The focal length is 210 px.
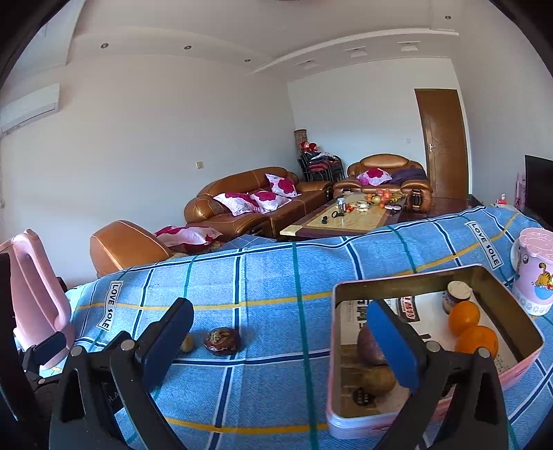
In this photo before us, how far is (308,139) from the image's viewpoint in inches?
161.08

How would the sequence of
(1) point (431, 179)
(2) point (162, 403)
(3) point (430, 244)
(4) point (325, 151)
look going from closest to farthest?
(2) point (162, 403), (3) point (430, 244), (1) point (431, 179), (4) point (325, 151)

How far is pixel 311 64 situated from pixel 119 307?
14.626 ft

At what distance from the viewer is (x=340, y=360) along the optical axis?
0.561 ft

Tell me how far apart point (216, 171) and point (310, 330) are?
2825 millimetres

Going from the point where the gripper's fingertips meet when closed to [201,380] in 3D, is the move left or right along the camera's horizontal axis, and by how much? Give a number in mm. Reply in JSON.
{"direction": "left", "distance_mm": 79}

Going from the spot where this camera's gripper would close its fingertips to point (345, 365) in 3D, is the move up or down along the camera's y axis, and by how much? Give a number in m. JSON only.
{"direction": "down", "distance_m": 0.082}

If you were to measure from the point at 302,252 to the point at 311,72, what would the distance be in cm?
466.3

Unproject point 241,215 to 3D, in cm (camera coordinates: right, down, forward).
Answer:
(-36.7, -22.4, 208.7)

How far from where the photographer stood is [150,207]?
201.8cm

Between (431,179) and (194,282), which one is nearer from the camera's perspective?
(194,282)

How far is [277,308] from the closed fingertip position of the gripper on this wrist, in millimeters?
129

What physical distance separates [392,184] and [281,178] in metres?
1.671

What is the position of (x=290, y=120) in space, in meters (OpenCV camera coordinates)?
(0.239, -2.453, 3.968)

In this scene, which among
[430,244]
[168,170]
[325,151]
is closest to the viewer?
[430,244]

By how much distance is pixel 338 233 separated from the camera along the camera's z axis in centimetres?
130.6

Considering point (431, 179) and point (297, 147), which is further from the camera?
point (297, 147)

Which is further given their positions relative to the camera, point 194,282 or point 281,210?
point 281,210

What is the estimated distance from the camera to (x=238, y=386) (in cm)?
16.2

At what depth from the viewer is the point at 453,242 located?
0.239 meters

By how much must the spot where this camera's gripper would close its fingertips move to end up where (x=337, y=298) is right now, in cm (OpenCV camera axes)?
(6.3, 2.8, 8.9)

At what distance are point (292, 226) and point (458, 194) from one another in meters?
3.615

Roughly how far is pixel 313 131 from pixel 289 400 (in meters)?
4.549

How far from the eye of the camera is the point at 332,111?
3.605 metres

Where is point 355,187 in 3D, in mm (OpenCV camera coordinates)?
(1176, -781, 3032)

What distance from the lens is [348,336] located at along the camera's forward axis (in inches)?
7.74

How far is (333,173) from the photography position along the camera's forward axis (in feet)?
11.987
